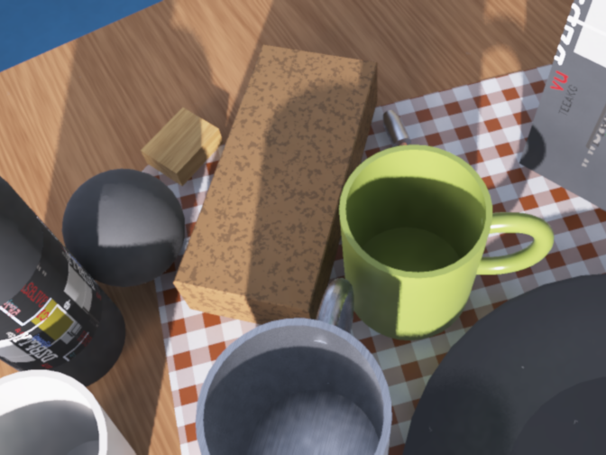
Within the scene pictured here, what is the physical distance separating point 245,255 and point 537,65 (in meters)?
0.247

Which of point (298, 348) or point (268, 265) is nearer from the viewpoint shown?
point (298, 348)

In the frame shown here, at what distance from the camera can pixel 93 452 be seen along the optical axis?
0.376 m

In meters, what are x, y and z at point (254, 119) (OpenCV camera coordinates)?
(-0.029, -0.064, 0.422)

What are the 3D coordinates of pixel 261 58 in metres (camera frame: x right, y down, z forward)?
(-0.026, -0.106, 0.444)

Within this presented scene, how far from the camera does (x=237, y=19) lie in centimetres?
51.7

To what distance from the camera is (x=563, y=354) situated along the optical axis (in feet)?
1.218

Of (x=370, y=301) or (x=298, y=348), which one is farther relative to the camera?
(x=370, y=301)

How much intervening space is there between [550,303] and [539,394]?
0.048 metres

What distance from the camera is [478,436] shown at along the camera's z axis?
355 millimetres

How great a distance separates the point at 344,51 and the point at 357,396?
0.251 m

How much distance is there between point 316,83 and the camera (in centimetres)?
43.1

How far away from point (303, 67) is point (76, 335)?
0.208m

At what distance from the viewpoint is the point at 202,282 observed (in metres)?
0.375

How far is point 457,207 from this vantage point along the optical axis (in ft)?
1.224

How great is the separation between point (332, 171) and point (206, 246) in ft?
0.270

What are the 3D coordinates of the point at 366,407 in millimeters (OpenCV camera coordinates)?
(32, 91, 354)

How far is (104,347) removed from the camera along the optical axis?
383 millimetres

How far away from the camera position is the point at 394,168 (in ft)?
1.184

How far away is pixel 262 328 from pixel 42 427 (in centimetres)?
13.7
